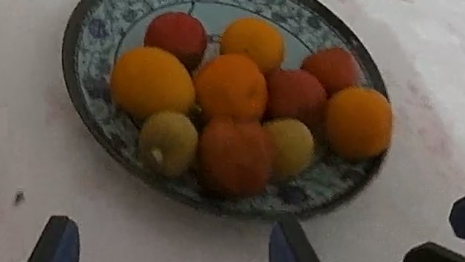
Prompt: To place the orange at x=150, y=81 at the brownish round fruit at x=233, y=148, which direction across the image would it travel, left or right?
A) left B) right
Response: B

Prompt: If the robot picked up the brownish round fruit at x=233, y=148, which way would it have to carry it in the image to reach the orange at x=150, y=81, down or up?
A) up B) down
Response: A

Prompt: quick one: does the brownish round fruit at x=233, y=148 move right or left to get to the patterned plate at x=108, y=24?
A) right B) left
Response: B

